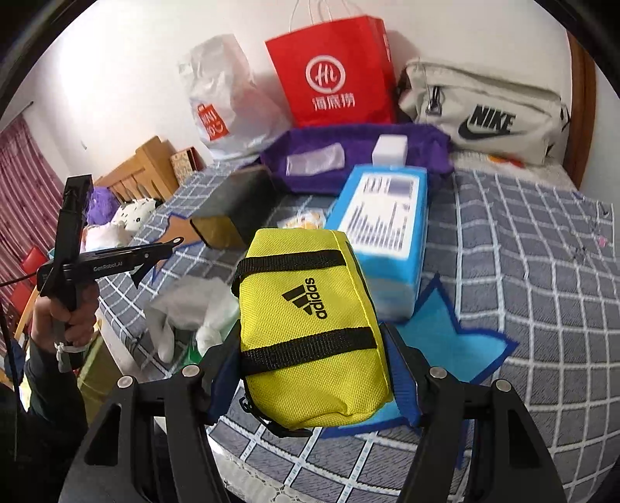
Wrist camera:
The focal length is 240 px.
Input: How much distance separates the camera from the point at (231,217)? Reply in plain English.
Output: Around 0.272 metres.
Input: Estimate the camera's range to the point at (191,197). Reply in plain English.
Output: Roughly 0.487 metres.
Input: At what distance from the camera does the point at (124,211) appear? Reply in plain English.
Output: Close to 1.197 metres.
